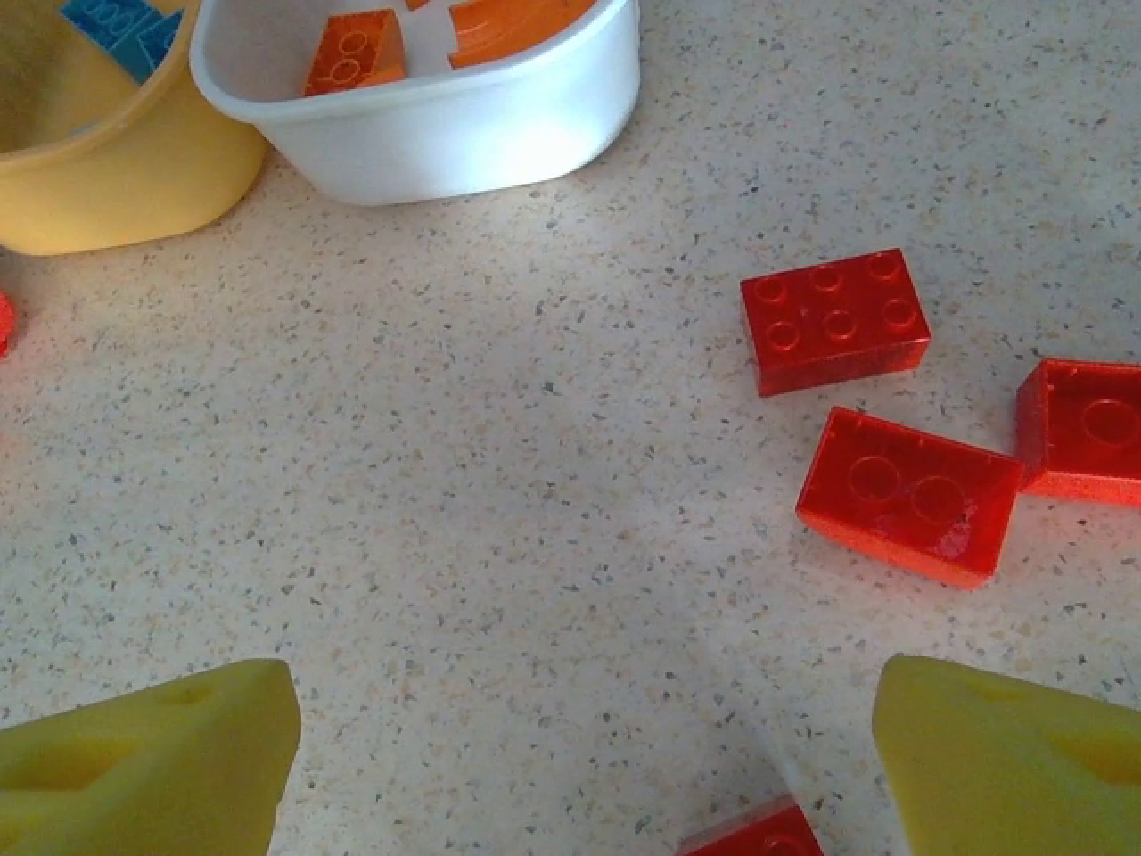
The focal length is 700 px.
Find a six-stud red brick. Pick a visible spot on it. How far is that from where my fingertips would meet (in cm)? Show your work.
Where the fingertips would meet: at (583, 694), depth ≈ 9.3 cm
Six-stud red brick: at (835, 321), depth ≈ 19.8 cm
Ahead = object depth - fingertip depth = 19.8 - 9.3 = 10.5 cm
Right of the fingertips ≈ 7.3 cm
Down from the fingertips ≈ -6.7 cm
Straight-line distance = sqrt(ahead^2 + right^2 + down^2) = sqrt(10.5^2 + 7.3^2 + (-6.7)^2) = 14.4 cm
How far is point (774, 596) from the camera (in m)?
0.20
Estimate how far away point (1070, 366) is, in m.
0.18
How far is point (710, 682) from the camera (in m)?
0.19
